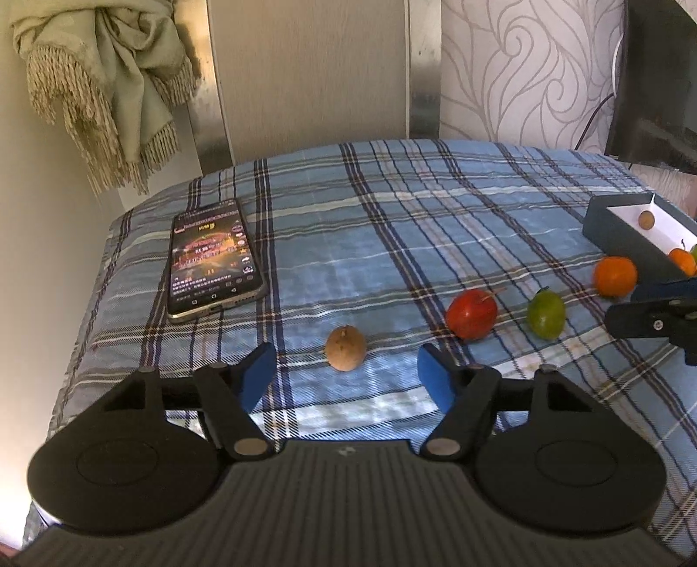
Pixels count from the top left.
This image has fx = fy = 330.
What's the depth to the phone near (212, 271)? In centimeters, please. Answer: The phone near (212, 271) sits about 24.1 cm away.
Estimate depth: the bed near (392, 227). In centimeters, please. Answer: That's 28.7 cm.
Which one is closer to the lens, the brown fruit near (345, 348) or the point at (414, 135), in this image? Answer: Should be the brown fruit near (345, 348).
